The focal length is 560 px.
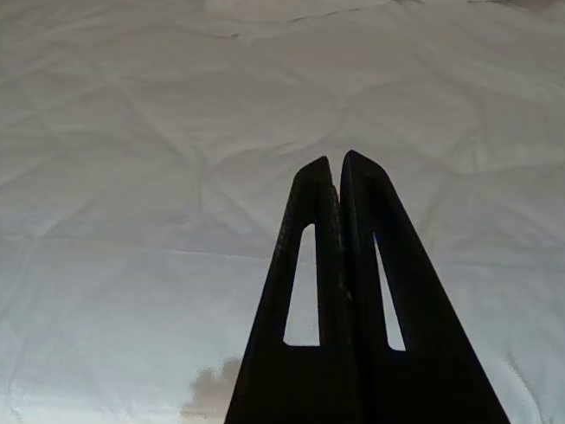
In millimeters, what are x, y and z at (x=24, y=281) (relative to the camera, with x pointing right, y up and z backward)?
(-250, -67, -550)

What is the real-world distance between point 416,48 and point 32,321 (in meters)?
0.614

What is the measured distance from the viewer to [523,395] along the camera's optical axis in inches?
17.87

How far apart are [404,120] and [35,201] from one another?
1.446 ft

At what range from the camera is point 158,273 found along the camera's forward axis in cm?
54.7

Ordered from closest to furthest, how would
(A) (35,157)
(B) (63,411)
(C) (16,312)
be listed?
(B) (63,411) → (C) (16,312) → (A) (35,157)

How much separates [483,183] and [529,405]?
0.812 feet

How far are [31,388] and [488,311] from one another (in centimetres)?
40.3

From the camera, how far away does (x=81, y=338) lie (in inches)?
20.12

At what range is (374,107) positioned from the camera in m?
0.721

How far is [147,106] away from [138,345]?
35.4 centimetres

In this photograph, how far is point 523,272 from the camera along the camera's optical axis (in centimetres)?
52.5

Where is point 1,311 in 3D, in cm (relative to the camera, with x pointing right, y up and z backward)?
(-26.3, -9.4, -53.3)

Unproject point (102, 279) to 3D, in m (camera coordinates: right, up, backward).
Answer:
(-0.173, -0.065, -0.548)

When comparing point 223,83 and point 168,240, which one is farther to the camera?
point 223,83

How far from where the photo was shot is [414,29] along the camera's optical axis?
850mm

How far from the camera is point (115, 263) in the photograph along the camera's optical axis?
558 mm

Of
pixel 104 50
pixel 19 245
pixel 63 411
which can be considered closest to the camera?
pixel 63 411

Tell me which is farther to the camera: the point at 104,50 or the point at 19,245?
the point at 104,50

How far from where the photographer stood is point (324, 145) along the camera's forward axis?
2.210 ft

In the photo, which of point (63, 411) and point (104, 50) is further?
point (104, 50)

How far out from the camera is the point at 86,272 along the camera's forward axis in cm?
55.4

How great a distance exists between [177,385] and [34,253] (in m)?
0.214
